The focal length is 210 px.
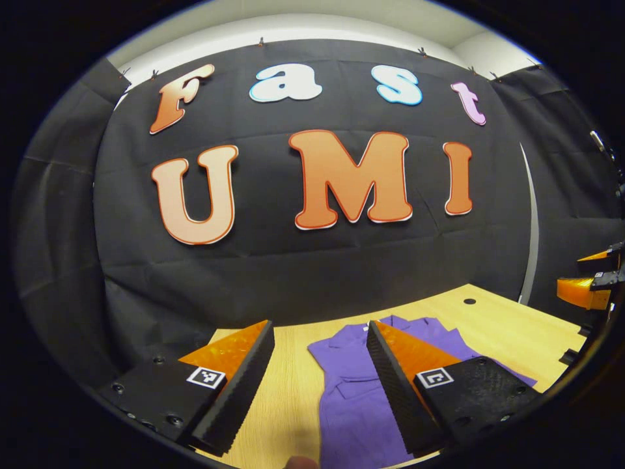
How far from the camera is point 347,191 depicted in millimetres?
614

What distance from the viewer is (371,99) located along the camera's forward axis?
0.57 metres

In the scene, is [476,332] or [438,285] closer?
[476,332]

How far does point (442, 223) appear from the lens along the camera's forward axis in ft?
2.29

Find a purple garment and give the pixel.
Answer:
(358, 397)

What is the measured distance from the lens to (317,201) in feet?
2.03

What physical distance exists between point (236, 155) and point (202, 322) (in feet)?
2.34

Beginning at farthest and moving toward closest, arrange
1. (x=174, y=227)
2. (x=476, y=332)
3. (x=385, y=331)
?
(x=174, y=227) → (x=476, y=332) → (x=385, y=331)

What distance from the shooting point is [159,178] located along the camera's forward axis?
0.56m

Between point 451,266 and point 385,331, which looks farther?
point 451,266

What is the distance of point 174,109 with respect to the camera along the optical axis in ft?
1.71

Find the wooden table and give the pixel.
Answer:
(508, 333)

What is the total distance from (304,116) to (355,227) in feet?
1.47

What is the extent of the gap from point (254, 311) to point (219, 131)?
72.3 centimetres

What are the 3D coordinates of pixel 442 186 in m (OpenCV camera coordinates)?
(0.493, -0.212, 0.666)

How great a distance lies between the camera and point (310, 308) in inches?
28.30

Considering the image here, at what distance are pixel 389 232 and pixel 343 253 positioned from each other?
0.18 metres

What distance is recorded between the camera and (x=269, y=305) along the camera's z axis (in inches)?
27.53

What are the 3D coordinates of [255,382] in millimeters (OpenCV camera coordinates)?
(-31, 88, 80)
